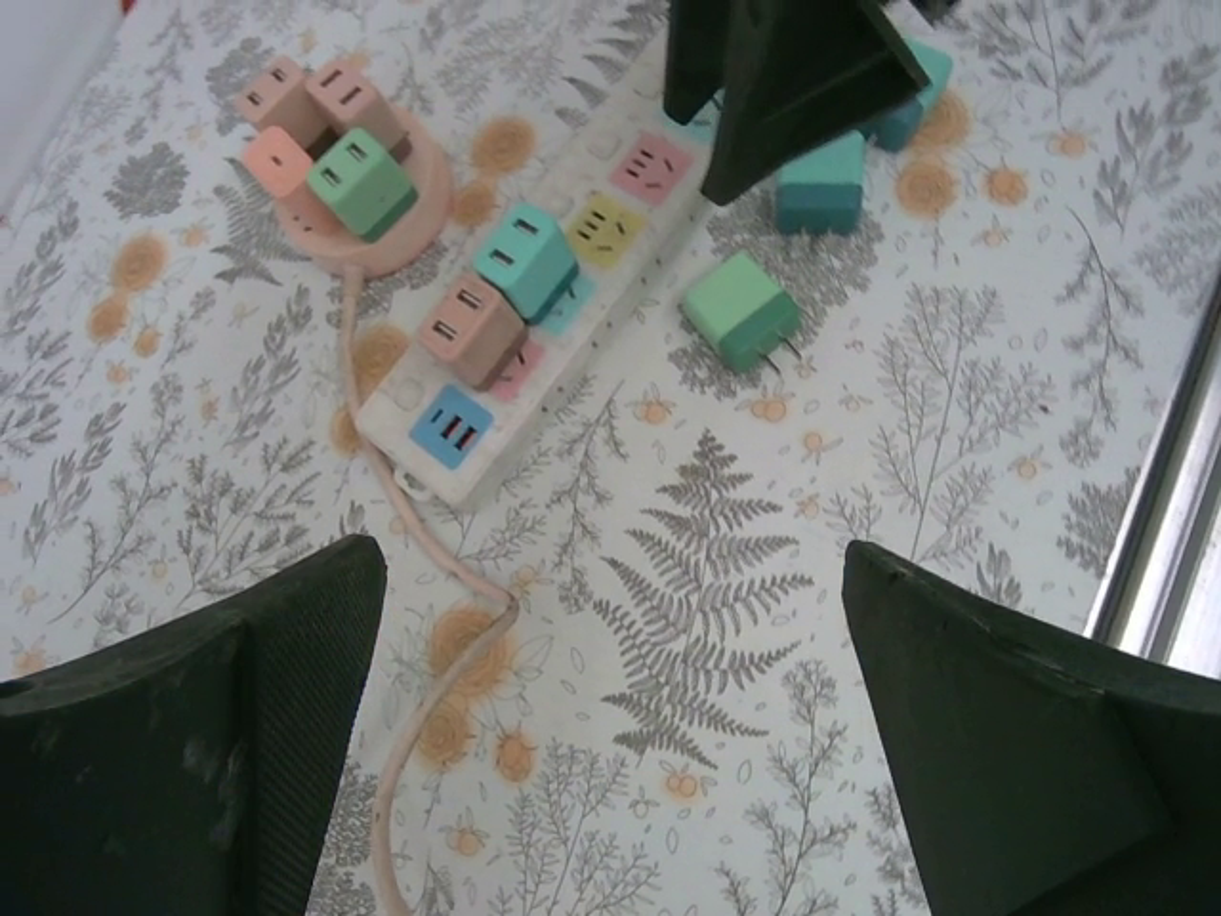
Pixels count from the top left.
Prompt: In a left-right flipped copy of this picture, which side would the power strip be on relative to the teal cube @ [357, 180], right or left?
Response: left

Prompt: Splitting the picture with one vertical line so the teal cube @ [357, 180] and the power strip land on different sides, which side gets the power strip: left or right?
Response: right

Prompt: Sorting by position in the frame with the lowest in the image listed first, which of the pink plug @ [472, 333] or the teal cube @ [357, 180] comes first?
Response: the pink plug

